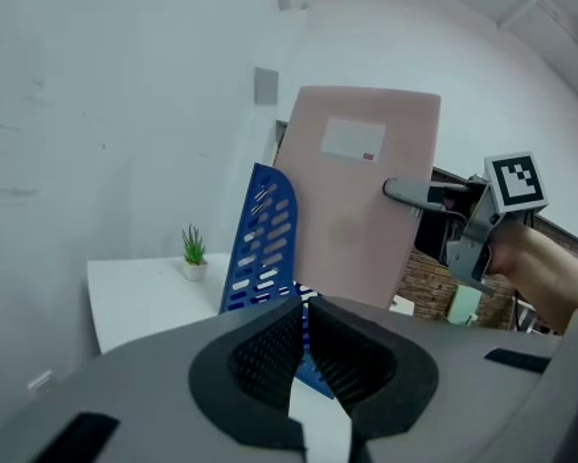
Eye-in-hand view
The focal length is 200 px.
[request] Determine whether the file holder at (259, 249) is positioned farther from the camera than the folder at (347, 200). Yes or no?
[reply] Yes
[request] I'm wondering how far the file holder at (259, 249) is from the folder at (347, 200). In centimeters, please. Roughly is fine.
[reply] 16 centimeters
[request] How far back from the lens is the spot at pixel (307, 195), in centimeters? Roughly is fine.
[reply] 29 centimeters
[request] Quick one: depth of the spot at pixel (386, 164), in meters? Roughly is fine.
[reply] 0.24 meters
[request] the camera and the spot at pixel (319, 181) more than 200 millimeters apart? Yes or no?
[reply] Yes
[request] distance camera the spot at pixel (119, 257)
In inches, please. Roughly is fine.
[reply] 21 inches
